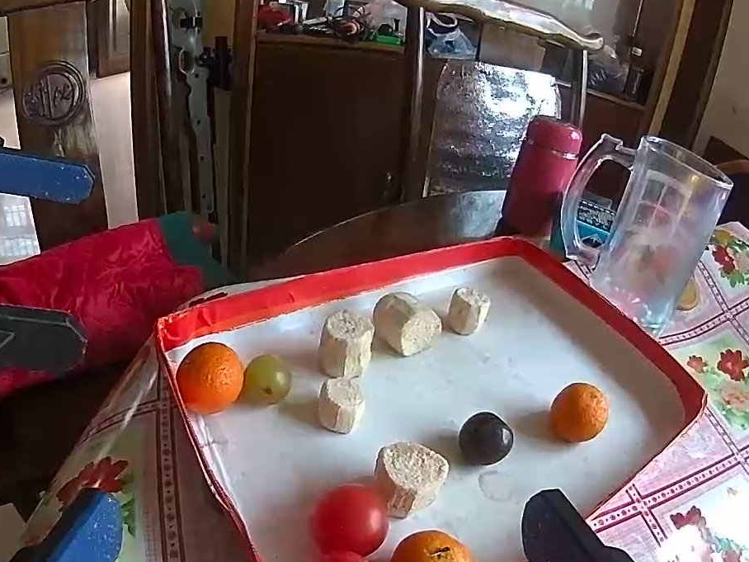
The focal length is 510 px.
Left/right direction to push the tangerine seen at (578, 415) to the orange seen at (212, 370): left.
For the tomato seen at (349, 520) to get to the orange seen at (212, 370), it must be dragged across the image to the left.
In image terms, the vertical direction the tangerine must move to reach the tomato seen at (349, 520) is down.
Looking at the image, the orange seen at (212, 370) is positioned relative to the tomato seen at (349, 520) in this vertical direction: up.
